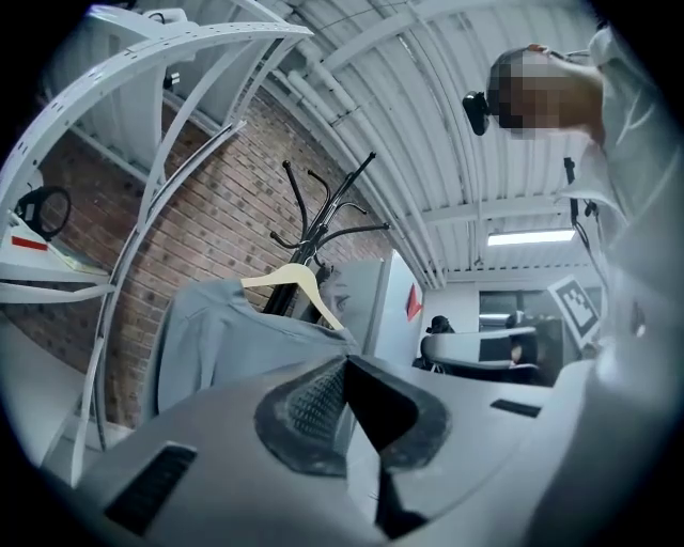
shirt pixel:
226,332
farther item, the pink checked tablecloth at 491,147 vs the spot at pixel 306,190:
not in the image
